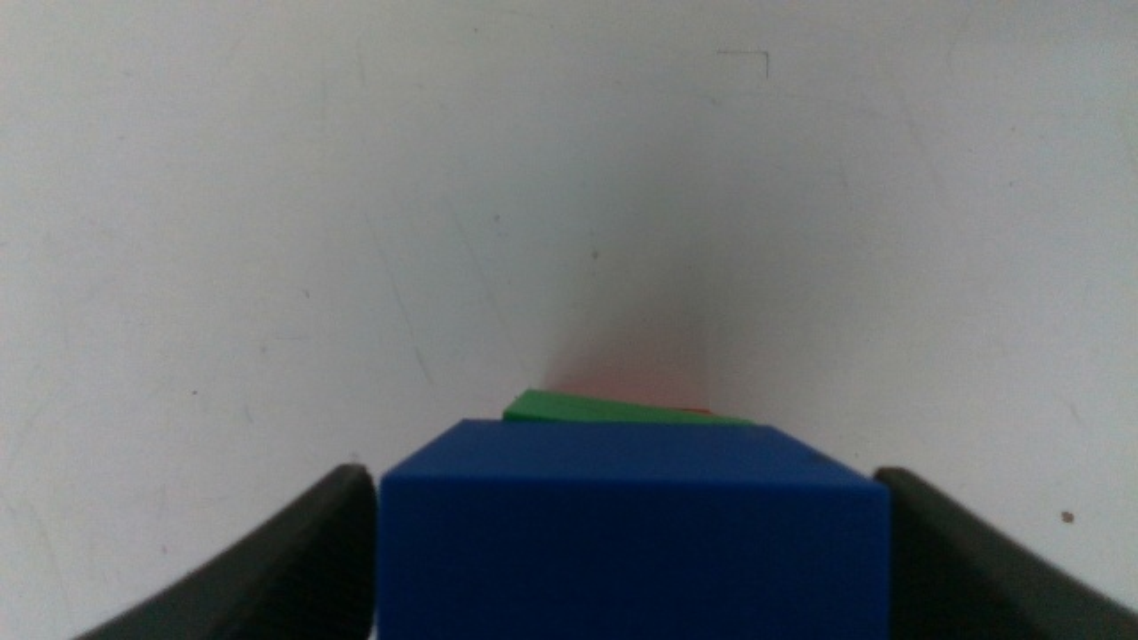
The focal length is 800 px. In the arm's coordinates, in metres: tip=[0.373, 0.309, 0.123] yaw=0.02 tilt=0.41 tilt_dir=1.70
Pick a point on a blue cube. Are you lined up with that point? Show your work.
Blue cube: at (632, 534)
Going straight down, the gripper lands at: (614, 532)
Gap right in the image ≈ 0.002 m
Gap up in the image ≈ 0.003 m
Image right, in the arm's axes = (cos(yaw), sin(yaw)) = (cos(0.02), sin(0.02)) = (1.000, 0.020)
Image up, in the arm's axes = (-sin(yaw), cos(yaw)) = (-0.020, 1.000)
Move = gap right * image right + gap up * image up = 0.002 * (1.000, 0.020) + 0.003 * (-0.020, 1.000) = (0.002, 0.003) m
Target = tip + move = (0.373, 0.309) + (0.002, 0.003) = (0.375, 0.312) m
Length of the move = sqrt(0.002^2 + 0.003^2) = 0.004 m
Lined up (within 0.02 m)? 0.004 < 0.02, so yes
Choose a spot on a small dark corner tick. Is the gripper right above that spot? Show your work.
Small dark corner tick: at (767, 54)
Going straight down, the gripper lands at: (614, 532)
Gap right in the image ≈ 0.045 m
Gap up in the image ≈ 0.117 m
Image right, in the arm's axes = (cos(yaw), sin(yaw)) = (cos(0.02), sin(0.02)) = (1.000, 0.020)
Image up, in the arm's axes = (-sin(yaw), cos(yaw)) = (-0.020, 1.000)
Move = gap right * image right + gap up * image up = 0.045 * (1.000, 0.020) + 0.117 * (-0.020, 1.000) = (0.043, 0.118) m
Target = tip + move = (0.373, 0.309) + (0.043, 0.118) = (0.416, 0.427) m
Length of the move = sqrt(0.043^2 + 0.118^2) = 0.126 m
Lined up (within 0.02 m)? 0.126 >= 0.02, so no
